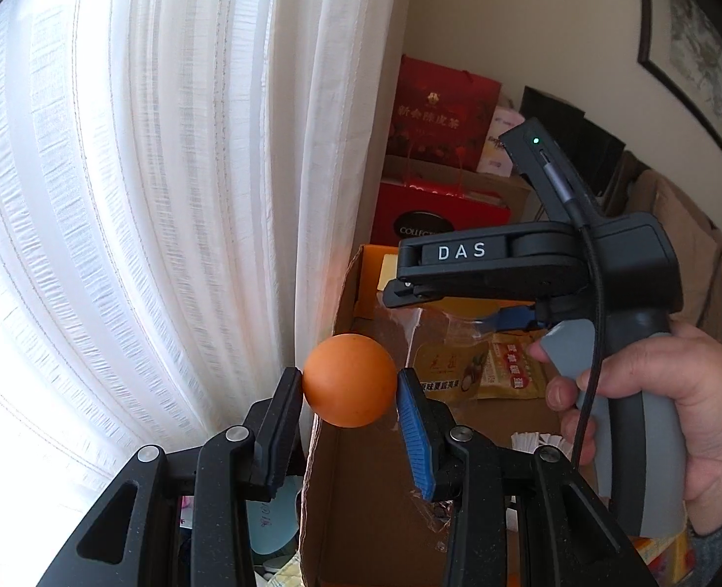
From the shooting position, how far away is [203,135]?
5.04 inches

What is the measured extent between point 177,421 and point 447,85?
2.097ft

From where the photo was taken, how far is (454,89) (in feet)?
1.447

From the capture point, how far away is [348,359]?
109mm

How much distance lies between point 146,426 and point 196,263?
0.161 metres

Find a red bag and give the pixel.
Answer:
(444,115)

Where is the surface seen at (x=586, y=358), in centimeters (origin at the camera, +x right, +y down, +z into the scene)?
(10.3, 2.8, 10.7)

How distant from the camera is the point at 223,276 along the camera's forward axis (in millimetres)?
208

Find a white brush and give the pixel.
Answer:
[538,442]

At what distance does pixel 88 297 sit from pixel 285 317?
19.3cm

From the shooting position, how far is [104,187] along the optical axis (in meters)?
0.098

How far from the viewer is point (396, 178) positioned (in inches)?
20.17

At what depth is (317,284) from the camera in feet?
0.884

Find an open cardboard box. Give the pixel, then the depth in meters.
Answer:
(336,499), 0.188 meters

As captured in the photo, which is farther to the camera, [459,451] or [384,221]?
[384,221]

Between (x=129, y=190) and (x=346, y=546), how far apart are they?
10.19 inches

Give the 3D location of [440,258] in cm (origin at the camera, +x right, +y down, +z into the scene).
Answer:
(3.2, -1.4, 11.8)

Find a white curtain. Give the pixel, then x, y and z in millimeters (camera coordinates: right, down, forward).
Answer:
[154,228], at (-120, -39, 145)

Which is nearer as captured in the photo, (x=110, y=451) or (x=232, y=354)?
(x=110, y=451)

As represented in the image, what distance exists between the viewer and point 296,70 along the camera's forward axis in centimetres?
14.0

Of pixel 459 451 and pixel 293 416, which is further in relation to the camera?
pixel 293 416

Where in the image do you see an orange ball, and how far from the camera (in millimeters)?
[349,381], 106 millimeters
